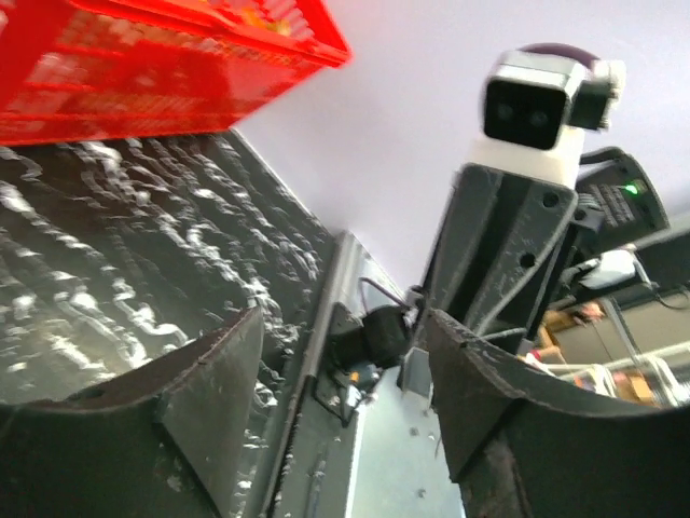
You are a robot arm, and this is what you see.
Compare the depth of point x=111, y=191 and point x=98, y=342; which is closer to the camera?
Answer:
Point x=98, y=342 is nearer the lens.
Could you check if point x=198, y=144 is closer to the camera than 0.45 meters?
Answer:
No.
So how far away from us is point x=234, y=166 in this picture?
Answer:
It's about 0.682 meters away.
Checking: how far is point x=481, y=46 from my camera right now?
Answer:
Point x=481, y=46 sits about 0.653 meters away.
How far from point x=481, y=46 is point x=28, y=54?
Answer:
Straight line: 0.598 meters.
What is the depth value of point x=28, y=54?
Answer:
0.288 meters, roughly.
